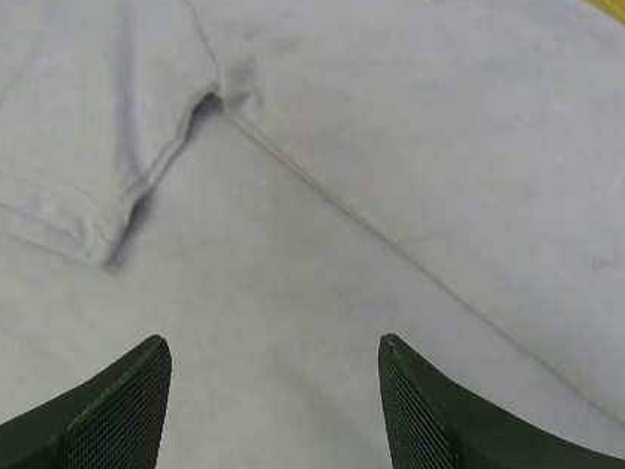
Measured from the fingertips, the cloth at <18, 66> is 20.4 centimeters away.
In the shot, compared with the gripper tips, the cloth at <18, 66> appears higher.
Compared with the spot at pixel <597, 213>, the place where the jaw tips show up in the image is lower.
